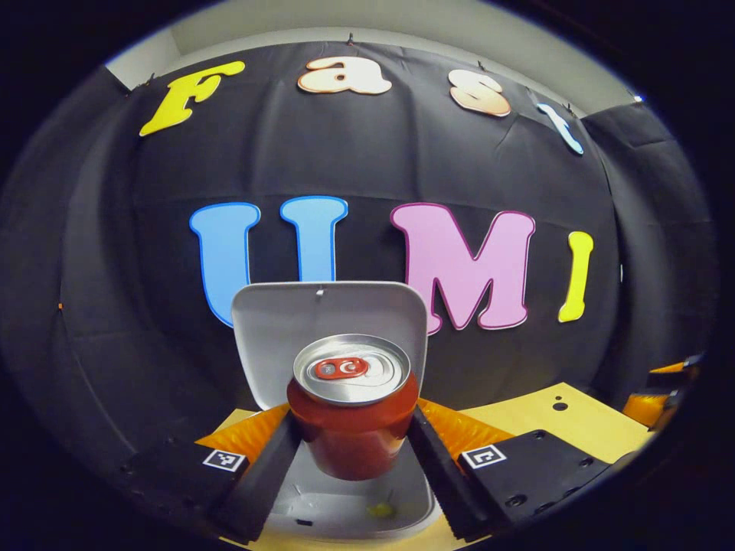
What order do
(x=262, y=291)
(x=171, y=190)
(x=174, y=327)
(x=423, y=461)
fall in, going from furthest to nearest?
(x=174, y=327)
(x=171, y=190)
(x=262, y=291)
(x=423, y=461)

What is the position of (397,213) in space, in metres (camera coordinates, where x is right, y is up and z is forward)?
(0.058, 0.134, 0.447)

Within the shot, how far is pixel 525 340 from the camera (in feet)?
1.78

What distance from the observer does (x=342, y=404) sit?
0.286 ft

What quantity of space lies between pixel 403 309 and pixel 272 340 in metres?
0.13

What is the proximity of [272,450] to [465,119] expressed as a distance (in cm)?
69.7

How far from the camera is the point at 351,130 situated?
1.376 ft

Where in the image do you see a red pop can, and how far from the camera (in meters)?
[353,417], 0.086 meters

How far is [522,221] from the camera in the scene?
485mm

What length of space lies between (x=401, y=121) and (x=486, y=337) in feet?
1.95

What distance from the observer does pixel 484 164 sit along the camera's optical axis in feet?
1.52

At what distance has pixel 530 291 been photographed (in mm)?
513

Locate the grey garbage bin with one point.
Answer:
[353,509]

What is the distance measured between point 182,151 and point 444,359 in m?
0.81

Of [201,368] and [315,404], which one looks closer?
[315,404]

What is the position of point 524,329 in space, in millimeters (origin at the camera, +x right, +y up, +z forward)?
(417, -156, 534)

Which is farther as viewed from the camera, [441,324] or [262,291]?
[441,324]

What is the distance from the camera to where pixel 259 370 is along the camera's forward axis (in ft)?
0.76

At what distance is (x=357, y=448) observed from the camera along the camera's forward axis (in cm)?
8.9
